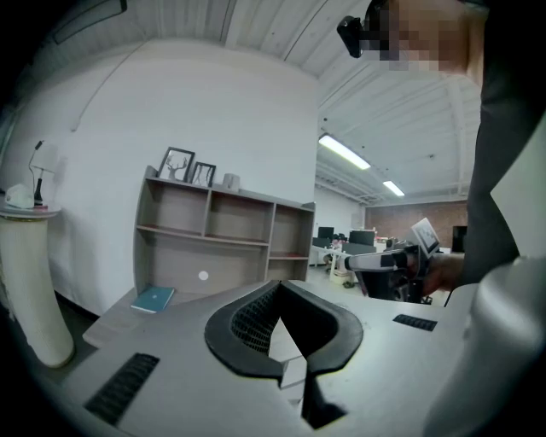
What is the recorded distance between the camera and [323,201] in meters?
4.185

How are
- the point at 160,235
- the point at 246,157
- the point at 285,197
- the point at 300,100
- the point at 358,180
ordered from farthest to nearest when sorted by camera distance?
the point at 358,180 → the point at 300,100 → the point at 285,197 → the point at 246,157 → the point at 160,235

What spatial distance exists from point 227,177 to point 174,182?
0.235 metres

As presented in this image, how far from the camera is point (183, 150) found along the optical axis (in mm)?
556

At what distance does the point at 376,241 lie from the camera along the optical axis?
6.929 ft

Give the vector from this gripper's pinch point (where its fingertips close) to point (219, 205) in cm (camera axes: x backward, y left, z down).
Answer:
(-54.0, 30.3, -12.2)

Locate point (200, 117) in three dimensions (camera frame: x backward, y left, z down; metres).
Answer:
(-0.594, 0.448, -0.608)

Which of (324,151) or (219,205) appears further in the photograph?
(324,151)

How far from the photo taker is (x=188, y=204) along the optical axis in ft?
1.907

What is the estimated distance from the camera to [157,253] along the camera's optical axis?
50.9 cm

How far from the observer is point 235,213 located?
0.681 metres

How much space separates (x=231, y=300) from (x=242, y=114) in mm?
980

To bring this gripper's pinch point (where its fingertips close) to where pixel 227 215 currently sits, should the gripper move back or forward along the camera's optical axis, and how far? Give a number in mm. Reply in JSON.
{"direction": "forward", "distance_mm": 555}

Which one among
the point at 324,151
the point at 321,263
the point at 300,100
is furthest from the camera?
the point at 321,263

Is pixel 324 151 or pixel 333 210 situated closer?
pixel 324 151

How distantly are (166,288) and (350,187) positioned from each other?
4972 mm

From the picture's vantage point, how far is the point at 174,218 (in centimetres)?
55.1

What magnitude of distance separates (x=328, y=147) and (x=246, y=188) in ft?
5.561

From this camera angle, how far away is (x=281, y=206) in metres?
0.687

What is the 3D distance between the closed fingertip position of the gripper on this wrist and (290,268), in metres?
0.754

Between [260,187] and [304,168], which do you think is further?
[304,168]

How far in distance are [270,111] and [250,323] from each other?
3.598 ft

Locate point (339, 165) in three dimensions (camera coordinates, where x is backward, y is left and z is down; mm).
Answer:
(-2936, -1613, -1345)

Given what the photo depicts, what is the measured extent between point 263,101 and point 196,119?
1.617 feet

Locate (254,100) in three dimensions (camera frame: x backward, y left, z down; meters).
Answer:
(-0.728, 0.149, -0.848)

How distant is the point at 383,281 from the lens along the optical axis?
0.178 metres

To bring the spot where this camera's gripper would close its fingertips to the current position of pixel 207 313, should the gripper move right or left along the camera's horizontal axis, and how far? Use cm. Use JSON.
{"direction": "left", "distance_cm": 4.3}
